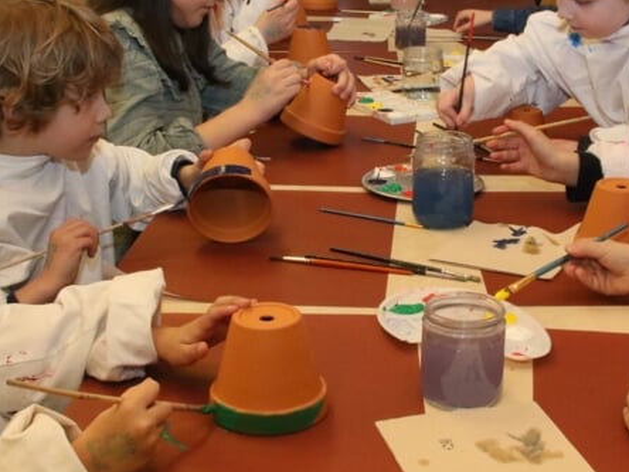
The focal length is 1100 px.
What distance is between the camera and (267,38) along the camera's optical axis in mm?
3155

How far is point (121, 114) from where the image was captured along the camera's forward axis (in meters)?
2.24

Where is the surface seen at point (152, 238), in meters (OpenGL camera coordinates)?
(-0.25, 0.00, -1.73)

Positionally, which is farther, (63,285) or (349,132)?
(349,132)

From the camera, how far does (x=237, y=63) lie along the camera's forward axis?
2.81 m

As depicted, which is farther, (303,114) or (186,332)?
(303,114)

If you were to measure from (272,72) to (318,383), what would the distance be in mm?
1168

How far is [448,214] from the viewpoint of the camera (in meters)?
1.74

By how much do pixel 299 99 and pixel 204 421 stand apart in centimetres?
116

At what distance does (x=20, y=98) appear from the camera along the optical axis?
171 cm

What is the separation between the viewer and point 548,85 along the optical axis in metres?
2.54

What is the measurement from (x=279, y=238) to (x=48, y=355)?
47 centimetres

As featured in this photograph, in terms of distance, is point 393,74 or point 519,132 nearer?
point 519,132

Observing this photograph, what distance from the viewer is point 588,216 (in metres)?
1.59

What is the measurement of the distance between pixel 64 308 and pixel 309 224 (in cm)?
52

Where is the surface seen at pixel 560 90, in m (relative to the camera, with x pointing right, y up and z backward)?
(0.57, 0.34, -2.53)

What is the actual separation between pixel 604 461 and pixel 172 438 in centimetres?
44

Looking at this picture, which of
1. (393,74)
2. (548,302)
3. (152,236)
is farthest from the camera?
(393,74)

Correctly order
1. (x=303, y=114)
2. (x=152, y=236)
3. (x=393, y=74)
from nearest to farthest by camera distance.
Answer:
(x=152, y=236), (x=303, y=114), (x=393, y=74)

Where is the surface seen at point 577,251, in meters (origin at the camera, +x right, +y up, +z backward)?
(0.35, -0.02, -1.46)

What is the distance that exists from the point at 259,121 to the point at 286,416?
117 centimetres

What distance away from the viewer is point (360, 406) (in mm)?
1188

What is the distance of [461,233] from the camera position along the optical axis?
5.71 ft
